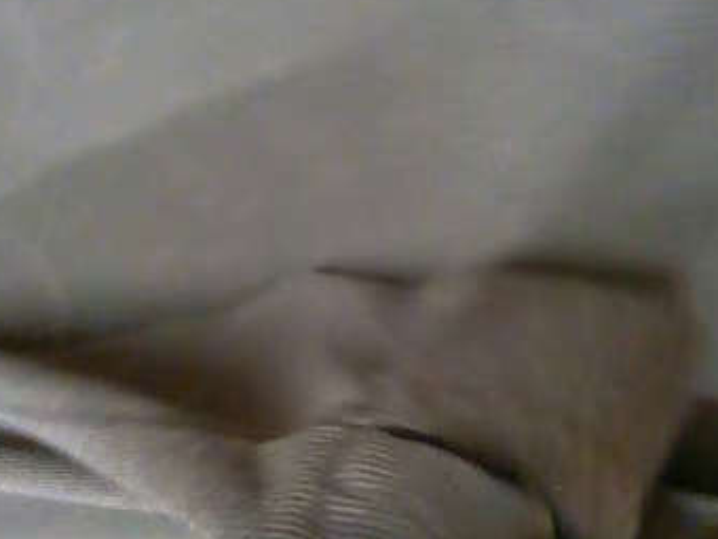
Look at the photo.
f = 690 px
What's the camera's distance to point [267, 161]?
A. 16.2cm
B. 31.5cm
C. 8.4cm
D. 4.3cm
A
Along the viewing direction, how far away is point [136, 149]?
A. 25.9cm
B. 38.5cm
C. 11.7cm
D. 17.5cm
D
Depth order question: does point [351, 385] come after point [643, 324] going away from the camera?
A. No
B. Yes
B
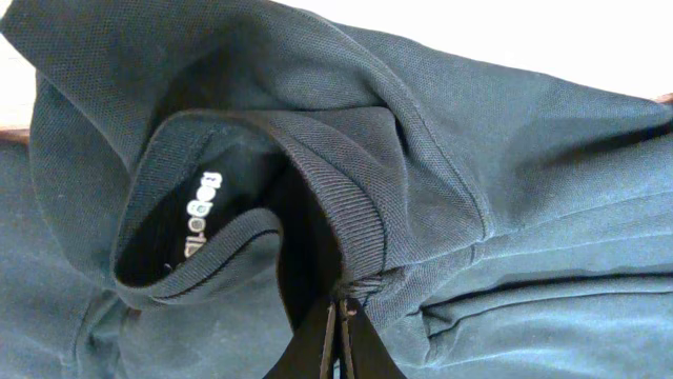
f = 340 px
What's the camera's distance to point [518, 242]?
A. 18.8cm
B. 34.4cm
A
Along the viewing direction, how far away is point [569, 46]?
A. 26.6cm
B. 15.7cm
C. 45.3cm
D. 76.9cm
B
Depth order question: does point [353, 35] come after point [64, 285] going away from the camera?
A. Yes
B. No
B
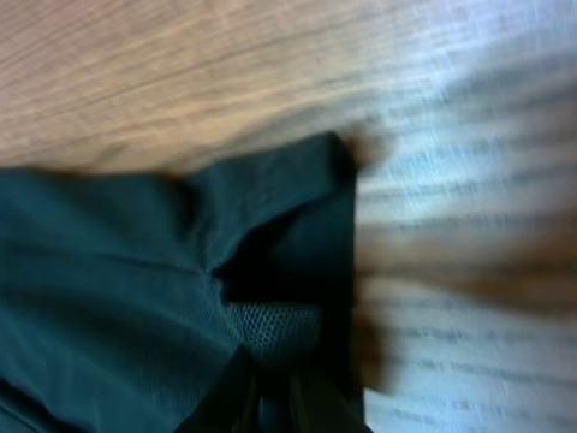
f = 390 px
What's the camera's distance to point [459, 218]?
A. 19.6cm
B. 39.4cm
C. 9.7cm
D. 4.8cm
C
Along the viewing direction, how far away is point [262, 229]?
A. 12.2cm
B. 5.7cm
A
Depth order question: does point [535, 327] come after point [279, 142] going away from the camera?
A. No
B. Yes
A
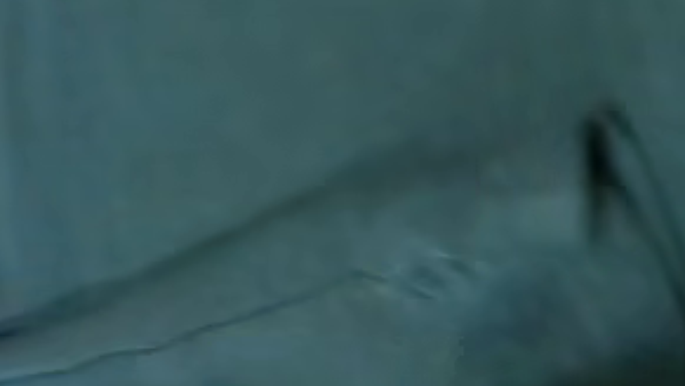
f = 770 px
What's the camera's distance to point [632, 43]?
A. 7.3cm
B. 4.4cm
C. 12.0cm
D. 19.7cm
C
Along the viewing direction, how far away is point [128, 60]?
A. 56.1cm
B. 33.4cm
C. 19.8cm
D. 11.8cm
C
